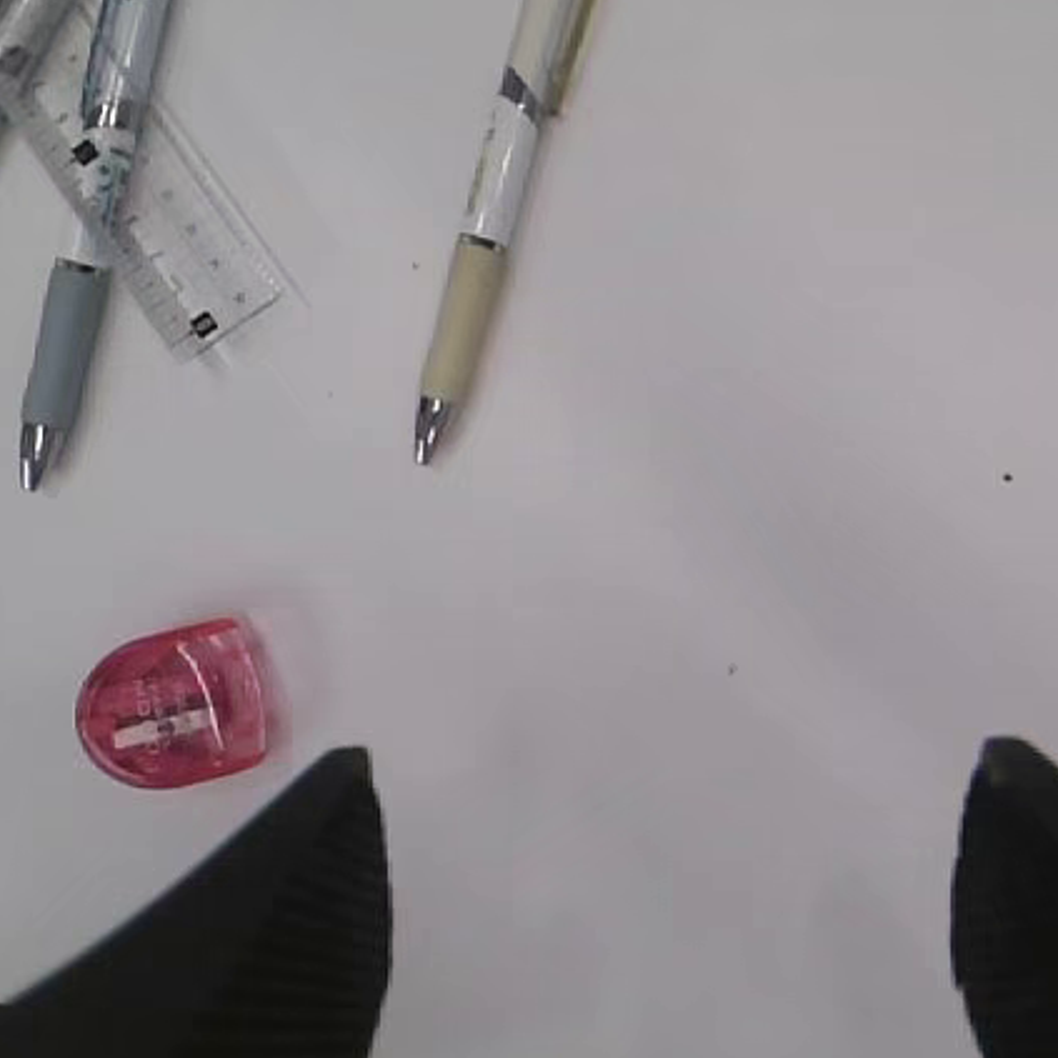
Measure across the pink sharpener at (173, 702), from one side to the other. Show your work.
Real size ≈ 3.6 cm
Opposite edges: (156, 632), (193, 783)
Size in the image = √((193 − 156)² + (783 − 632)²) = 155 px
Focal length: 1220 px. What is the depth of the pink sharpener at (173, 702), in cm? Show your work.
Distance from the camera = focal length × real size ÷ size in the image = 1220 × 3.6 ÷ 155 = 28.3 cm
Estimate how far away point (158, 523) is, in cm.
30.3
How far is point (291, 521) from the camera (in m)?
0.301
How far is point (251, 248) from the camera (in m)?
0.300
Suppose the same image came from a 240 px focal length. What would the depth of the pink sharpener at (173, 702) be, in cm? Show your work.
Distance from the camera = focal length × real size ÷ size in the image = 240 × 3.6 ÷ 155 = 5.6 cm
